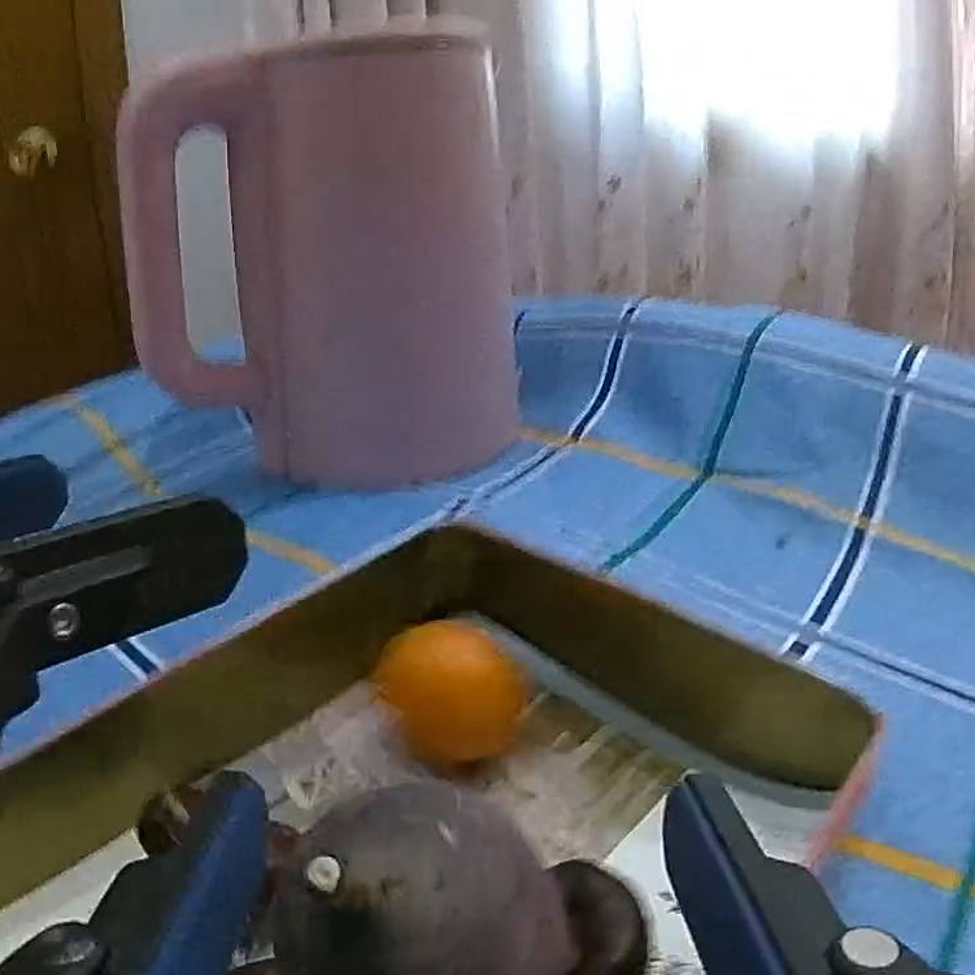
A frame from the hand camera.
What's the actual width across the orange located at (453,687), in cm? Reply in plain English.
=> The real-world width of the orange located at (453,687) is close to 3.7 centimeters.
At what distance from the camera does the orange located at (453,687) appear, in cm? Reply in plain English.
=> From where the picture was taken, the orange located at (453,687) is about 20.7 centimeters away.
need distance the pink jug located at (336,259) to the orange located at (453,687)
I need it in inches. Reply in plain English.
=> Straight-line distance, the pink jug located at (336,259) to the orange located at (453,687): 8.3 inches.
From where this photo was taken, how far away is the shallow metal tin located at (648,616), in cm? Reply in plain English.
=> The camera is separated from the shallow metal tin located at (648,616) by 20.9 centimeters.
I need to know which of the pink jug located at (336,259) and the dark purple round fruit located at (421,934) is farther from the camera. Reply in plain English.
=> Depth comparison of the pink jug located at (336,259) and the dark purple round fruit located at (421,934): the farther is the pink jug.
